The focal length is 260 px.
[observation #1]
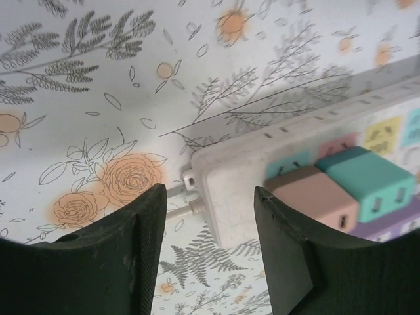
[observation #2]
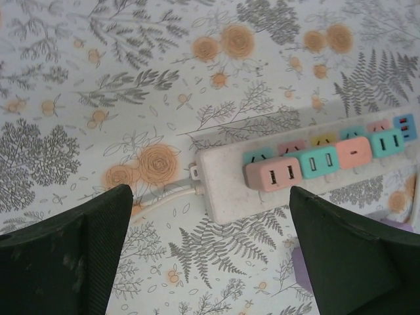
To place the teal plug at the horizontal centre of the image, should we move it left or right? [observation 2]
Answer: left
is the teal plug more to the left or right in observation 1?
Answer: right
